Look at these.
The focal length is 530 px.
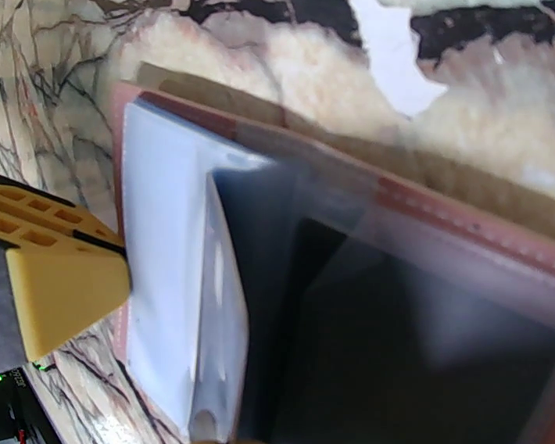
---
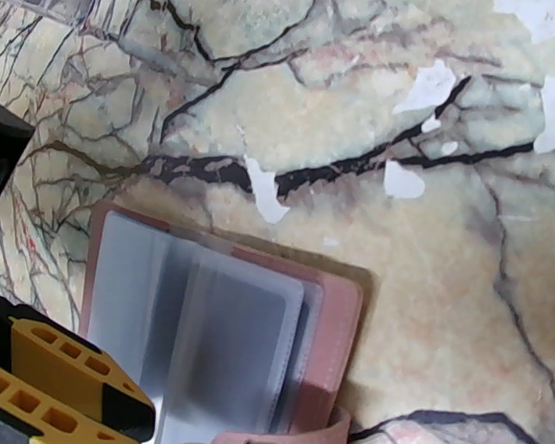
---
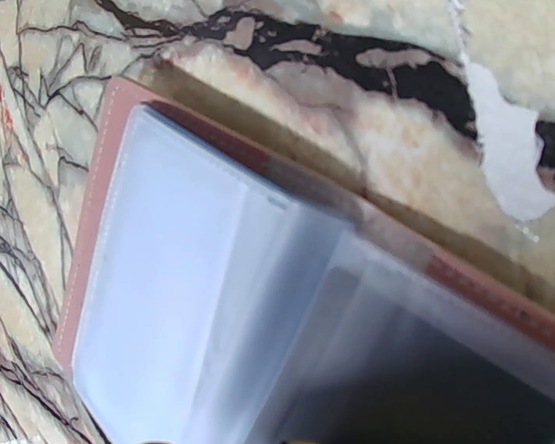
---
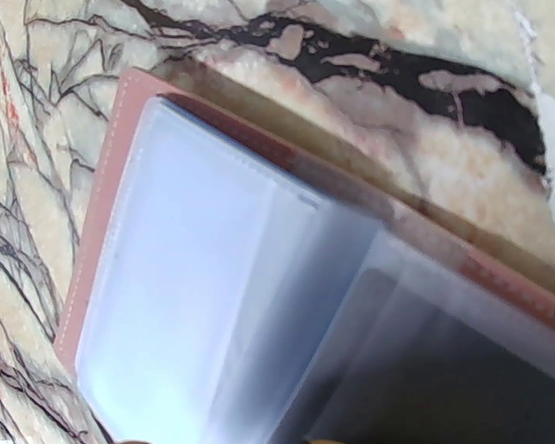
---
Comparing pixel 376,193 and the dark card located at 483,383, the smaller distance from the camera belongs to the dark card located at 483,383.
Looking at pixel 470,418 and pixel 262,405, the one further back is pixel 262,405.
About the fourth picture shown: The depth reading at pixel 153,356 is 12.8 cm.
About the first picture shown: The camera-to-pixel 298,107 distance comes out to 11.0 cm.
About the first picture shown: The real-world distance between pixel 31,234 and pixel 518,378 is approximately 13.4 cm.
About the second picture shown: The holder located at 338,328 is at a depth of 16.0 cm.
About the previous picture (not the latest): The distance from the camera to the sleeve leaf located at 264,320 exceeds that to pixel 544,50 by 2.6 cm.
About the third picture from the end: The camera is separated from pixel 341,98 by 17.8 cm.
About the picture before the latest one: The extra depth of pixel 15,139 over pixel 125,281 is 6.9 cm.
